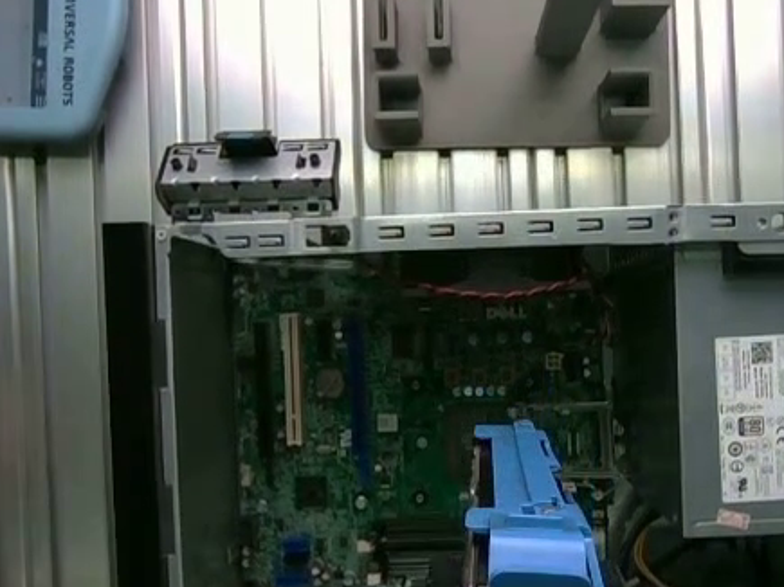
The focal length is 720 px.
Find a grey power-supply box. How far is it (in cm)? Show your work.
Position in the image: (761, 415)
Endpoints: (759, 276), (767, 531)
Apparent size = sqrt((767 - 759)**2 + (531 - 276)**2) = 255 px
Actual size ~ 12.0 cm
Depth = focal length * actual size / apparent size = 720 * 12.0 / 255 = 33.9 cm
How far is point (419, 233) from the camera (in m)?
0.32
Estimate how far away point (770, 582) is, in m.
0.47
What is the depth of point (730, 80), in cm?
49.1
